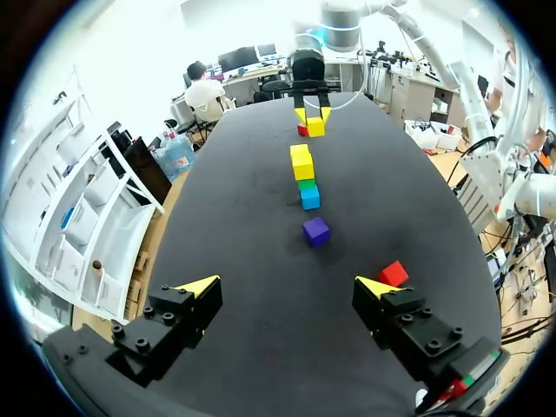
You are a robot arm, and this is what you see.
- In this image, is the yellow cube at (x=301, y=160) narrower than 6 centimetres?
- Yes.
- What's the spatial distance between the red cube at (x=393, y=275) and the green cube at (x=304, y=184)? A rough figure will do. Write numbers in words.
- Twenty centimetres.
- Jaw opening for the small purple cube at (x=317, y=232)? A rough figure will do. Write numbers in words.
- Four centimetres.
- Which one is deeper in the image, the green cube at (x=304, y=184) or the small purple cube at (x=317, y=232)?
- The green cube.
